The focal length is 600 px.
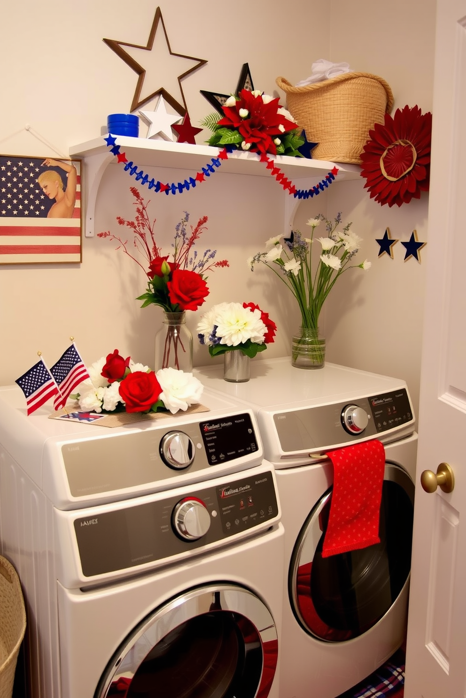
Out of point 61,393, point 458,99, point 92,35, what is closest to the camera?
point 458,99

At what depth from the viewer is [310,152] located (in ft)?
6.56

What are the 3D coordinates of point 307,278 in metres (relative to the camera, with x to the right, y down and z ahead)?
(0.27, -0.26, 2.21)

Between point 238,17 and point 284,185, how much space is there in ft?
2.14

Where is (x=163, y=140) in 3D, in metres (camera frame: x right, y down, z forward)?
(-0.20, -0.61, 1.77)

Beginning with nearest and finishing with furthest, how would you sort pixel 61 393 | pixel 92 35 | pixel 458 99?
1. pixel 458 99
2. pixel 61 393
3. pixel 92 35

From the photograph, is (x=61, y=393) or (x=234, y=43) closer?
(x=61, y=393)

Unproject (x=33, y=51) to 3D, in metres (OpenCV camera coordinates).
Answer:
(-0.55, -0.82, 1.67)

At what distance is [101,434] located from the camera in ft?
4.25

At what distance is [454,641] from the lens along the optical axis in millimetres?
1317

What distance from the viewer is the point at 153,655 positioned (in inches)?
53.5

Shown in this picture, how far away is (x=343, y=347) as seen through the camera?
7.89ft

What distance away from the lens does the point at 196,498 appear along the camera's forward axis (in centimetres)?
135

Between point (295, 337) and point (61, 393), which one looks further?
point (295, 337)

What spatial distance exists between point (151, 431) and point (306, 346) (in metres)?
0.89

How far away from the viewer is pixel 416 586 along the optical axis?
1.49 meters

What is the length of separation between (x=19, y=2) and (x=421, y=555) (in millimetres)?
1777

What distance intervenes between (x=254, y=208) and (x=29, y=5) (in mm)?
946

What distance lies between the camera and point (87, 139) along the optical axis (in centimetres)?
180

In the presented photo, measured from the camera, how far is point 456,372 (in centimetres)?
128

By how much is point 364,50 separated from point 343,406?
1330 millimetres

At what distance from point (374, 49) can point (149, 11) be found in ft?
2.64

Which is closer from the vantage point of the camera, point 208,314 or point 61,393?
point 61,393
